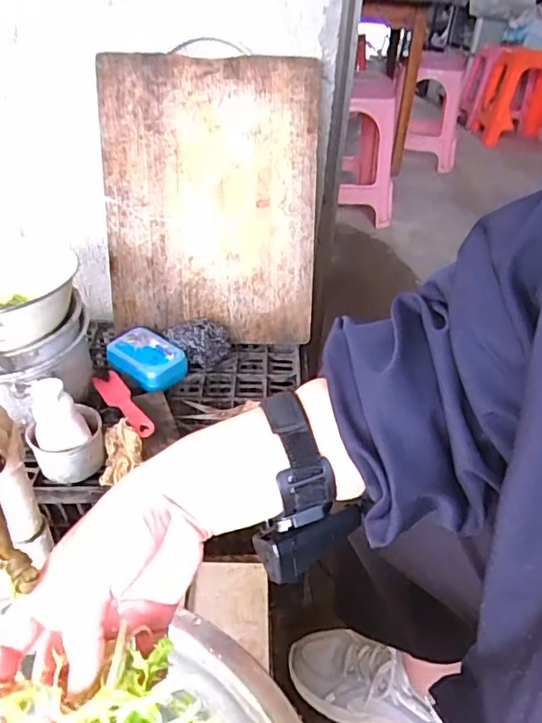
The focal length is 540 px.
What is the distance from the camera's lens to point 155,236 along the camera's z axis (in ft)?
2.59

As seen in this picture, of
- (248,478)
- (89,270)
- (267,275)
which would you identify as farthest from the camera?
(89,270)

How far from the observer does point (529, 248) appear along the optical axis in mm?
242

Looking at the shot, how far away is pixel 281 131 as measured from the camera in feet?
2.46

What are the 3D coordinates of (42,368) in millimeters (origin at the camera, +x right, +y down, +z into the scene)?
(-266, 8, 625)

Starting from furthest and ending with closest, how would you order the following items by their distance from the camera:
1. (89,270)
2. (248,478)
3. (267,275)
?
(89,270)
(267,275)
(248,478)

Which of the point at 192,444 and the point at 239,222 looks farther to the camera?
the point at 239,222

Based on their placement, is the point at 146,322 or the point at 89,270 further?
the point at 89,270

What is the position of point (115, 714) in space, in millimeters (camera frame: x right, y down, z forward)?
(-73, 165, 251)

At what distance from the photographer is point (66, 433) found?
60.3cm

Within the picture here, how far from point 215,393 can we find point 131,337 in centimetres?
15.1

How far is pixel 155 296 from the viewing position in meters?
0.82

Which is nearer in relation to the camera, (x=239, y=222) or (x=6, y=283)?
(x=239, y=222)

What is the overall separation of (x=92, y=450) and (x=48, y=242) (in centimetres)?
46.2

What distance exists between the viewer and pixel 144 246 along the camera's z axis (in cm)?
79.4

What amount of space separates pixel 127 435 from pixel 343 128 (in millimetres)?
606

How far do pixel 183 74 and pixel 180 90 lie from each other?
2.1 cm

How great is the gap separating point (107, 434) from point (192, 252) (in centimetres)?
30.7

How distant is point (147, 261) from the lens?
0.80 metres

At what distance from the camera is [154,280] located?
81.4 cm

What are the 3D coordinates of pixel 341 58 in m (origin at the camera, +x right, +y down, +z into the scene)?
(0.101, -0.435, 0.772)

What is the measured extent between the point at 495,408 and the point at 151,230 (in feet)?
2.04

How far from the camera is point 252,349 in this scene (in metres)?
0.85
